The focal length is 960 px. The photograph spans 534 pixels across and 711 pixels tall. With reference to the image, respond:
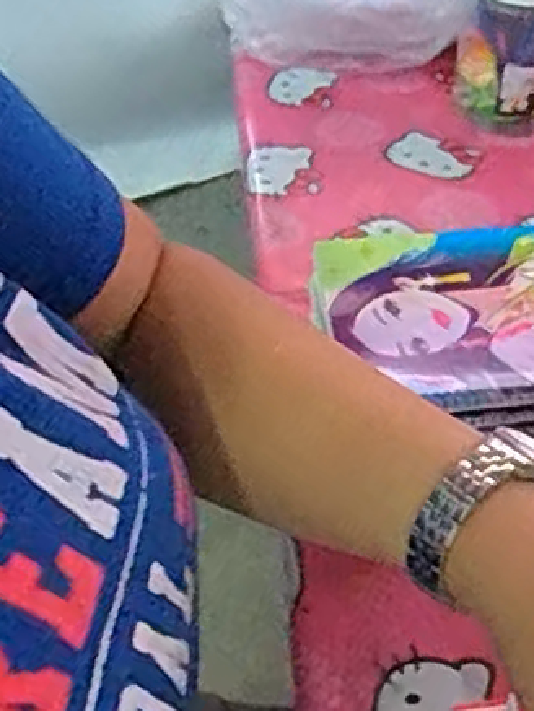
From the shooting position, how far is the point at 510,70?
85.4cm

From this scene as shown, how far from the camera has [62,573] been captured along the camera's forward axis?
26.8 cm

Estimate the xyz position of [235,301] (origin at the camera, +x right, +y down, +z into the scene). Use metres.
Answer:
(-0.012, -0.022, 0.392)

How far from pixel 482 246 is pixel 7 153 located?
0.386 meters

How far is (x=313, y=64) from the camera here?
98.6 centimetres

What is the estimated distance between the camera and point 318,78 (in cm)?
98.0

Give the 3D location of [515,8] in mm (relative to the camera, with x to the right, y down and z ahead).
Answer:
(226, -317, 839)

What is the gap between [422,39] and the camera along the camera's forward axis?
0.922 meters

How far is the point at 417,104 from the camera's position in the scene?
93.2 cm

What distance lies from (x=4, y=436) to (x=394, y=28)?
76.3 cm

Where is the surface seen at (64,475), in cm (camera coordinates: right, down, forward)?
(-5.6, 3.3, 27.8)

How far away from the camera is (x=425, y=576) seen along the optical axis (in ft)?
1.025

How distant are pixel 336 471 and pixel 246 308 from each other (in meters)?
0.084

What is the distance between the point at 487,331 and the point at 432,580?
0.965 feet

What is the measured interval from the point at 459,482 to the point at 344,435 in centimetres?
4.9

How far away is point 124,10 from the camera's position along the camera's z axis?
42.48 inches

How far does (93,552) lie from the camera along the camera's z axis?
0.911 ft
